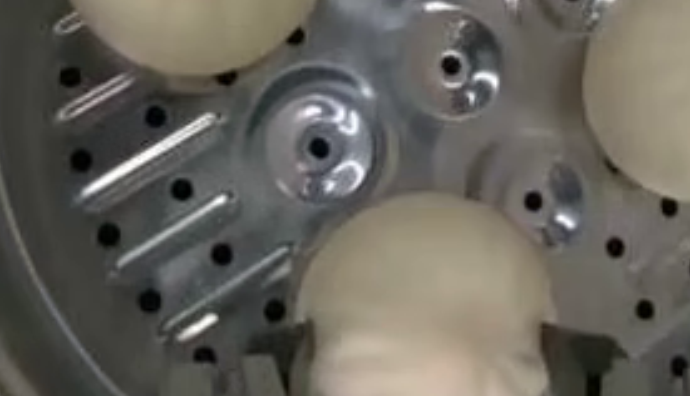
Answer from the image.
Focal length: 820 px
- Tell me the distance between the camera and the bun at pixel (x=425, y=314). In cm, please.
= 23.3
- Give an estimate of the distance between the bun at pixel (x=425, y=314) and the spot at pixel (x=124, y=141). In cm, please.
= 10.1
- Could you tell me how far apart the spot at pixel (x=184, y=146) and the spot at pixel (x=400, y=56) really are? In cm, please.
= 7.2
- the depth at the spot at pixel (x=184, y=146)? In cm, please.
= 24.7
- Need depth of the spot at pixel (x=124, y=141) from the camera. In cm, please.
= 24.5
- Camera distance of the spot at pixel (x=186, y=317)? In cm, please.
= 25.0
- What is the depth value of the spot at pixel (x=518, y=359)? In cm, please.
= 23.3
